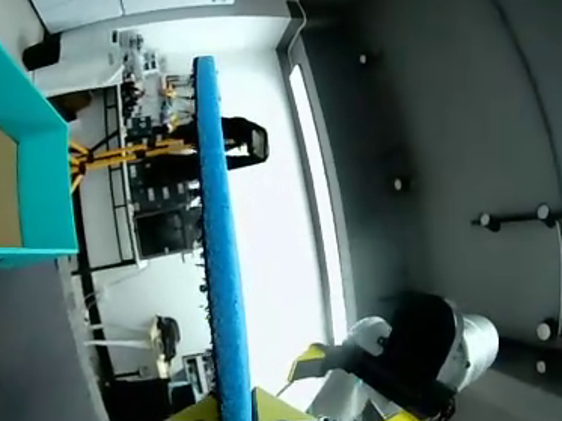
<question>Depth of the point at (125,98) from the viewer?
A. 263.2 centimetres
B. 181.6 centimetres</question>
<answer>A</answer>
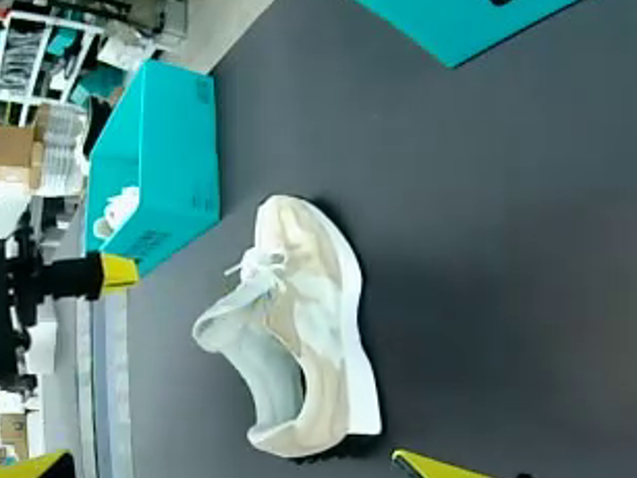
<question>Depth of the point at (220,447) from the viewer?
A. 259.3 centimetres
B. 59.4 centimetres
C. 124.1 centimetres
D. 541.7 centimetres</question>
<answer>B</answer>
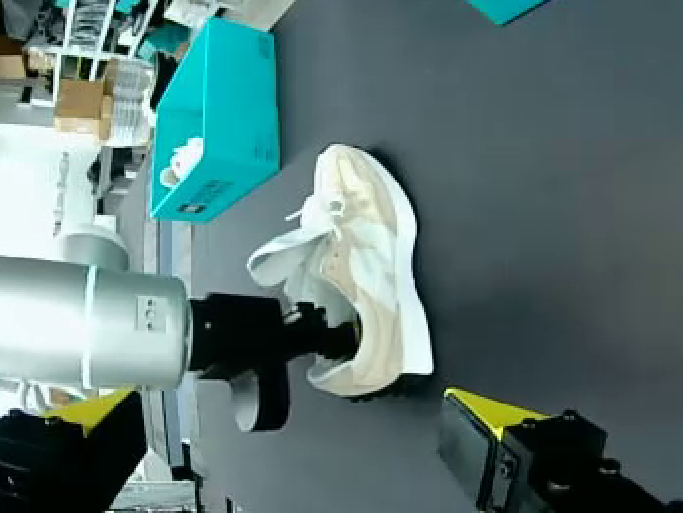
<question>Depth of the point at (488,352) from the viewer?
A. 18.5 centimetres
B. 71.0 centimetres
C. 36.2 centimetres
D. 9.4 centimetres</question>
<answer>C</answer>
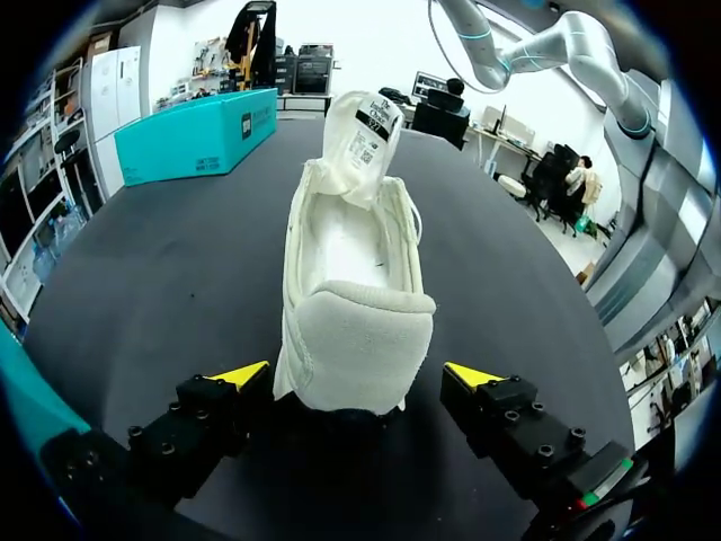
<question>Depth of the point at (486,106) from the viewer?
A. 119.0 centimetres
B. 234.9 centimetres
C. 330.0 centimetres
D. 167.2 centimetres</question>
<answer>B</answer>
